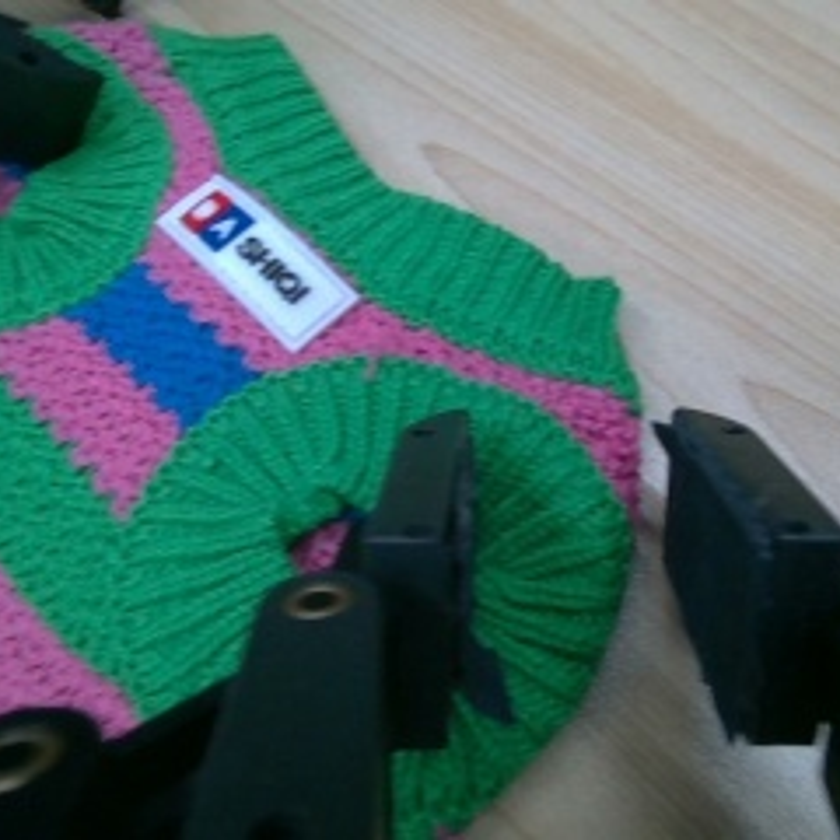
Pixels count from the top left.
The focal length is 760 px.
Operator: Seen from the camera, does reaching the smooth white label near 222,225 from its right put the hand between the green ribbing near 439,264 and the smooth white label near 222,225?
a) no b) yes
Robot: b
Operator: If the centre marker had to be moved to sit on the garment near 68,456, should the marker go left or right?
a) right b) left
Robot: b
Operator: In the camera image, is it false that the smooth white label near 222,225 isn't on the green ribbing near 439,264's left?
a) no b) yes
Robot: b
